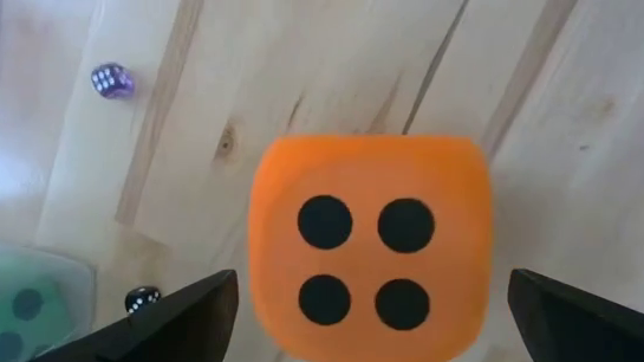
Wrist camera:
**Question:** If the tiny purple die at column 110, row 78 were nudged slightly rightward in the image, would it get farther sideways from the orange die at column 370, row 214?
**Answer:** no

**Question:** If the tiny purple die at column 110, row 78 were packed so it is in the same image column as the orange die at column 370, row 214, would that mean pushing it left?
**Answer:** no

